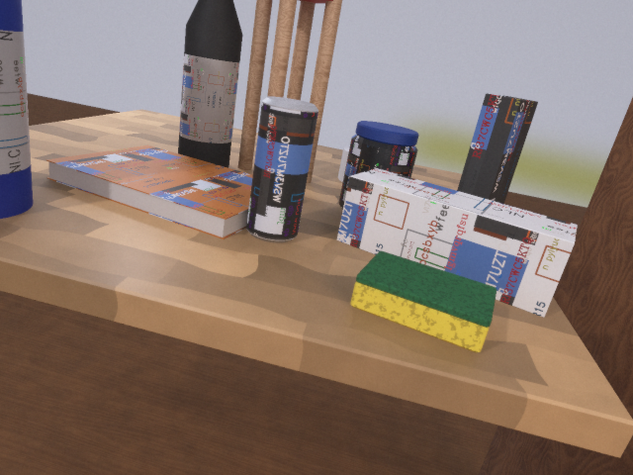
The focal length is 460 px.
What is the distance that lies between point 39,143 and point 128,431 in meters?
0.84

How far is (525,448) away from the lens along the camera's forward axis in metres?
0.98

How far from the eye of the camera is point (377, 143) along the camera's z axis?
0.54m

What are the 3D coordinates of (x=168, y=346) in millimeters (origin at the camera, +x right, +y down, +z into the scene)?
(-490, 363, 1524)

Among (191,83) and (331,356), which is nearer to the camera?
(331,356)

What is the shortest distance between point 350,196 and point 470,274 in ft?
0.45

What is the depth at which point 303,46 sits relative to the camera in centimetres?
66.8

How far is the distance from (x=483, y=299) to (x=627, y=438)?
12.0 centimetres

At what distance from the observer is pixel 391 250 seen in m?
0.46

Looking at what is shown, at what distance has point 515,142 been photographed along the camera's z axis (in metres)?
0.56

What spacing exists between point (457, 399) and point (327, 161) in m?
0.60

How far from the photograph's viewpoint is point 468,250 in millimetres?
424

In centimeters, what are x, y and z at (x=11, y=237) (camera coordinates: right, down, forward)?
(-24.9, 0.0, 37.1)

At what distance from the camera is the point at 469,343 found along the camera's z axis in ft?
1.09

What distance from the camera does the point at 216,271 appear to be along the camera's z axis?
0.38 m

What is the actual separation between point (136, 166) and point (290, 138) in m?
0.23

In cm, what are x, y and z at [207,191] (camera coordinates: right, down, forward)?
(-11.9, -5.0, 50.1)

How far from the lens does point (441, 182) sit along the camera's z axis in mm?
853

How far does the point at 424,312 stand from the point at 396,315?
0.02 metres
